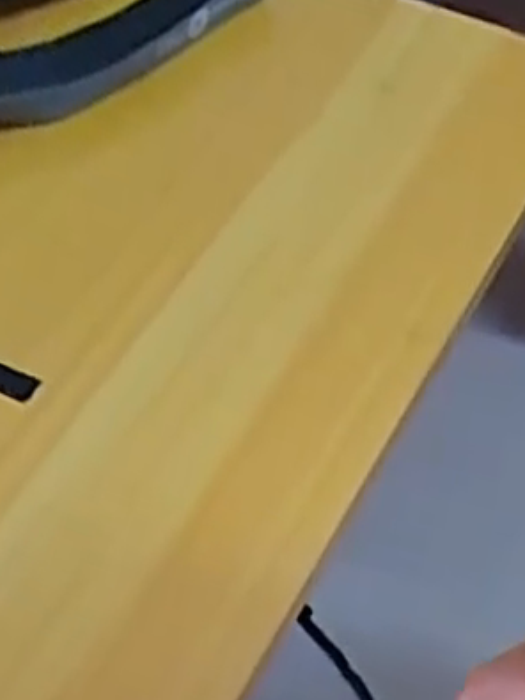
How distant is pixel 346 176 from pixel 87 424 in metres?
0.149

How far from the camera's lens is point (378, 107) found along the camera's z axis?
480mm

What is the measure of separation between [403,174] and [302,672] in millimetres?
458

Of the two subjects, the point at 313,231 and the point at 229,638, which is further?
the point at 313,231

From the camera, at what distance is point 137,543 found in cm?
35.7

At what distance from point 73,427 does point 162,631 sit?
8.3 cm

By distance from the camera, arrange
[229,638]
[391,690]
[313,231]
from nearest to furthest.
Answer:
[229,638] < [313,231] < [391,690]

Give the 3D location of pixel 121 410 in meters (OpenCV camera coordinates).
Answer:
(-0.047, 0.021, 0.389)

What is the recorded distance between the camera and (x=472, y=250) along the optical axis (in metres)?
0.417

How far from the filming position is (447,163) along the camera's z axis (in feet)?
1.504

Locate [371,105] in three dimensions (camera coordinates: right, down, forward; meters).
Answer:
(0.045, -0.098, 0.481)

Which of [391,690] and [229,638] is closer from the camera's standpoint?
[229,638]

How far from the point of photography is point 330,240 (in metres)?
0.438

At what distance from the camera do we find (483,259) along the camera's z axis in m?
0.414

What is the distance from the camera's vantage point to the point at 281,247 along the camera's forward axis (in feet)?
1.434

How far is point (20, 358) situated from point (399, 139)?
0.582 feet

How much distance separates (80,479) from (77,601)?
0.147 feet

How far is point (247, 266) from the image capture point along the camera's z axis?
16.92 inches

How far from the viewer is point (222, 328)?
0.409 metres

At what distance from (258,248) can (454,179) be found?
0.268 ft

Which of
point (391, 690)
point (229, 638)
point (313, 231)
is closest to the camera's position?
point (229, 638)

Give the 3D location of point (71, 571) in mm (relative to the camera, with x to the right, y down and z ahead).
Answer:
(-58, 68, 352)
